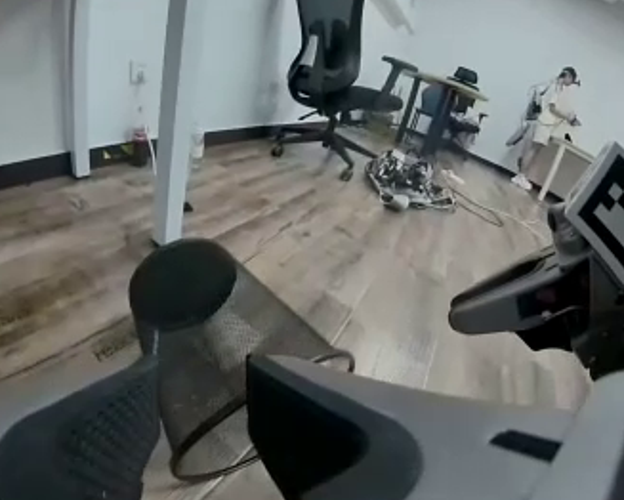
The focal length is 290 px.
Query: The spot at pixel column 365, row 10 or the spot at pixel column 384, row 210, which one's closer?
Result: the spot at pixel column 384, row 210
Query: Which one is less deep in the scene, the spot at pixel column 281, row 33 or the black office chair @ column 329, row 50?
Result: the black office chair @ column 329, row 50
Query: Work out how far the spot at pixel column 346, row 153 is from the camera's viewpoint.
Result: 1.53 m
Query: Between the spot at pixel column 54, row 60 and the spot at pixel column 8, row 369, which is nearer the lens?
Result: the spot at pixel column 8, row 369
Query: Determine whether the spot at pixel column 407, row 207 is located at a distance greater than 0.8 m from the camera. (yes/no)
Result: yes
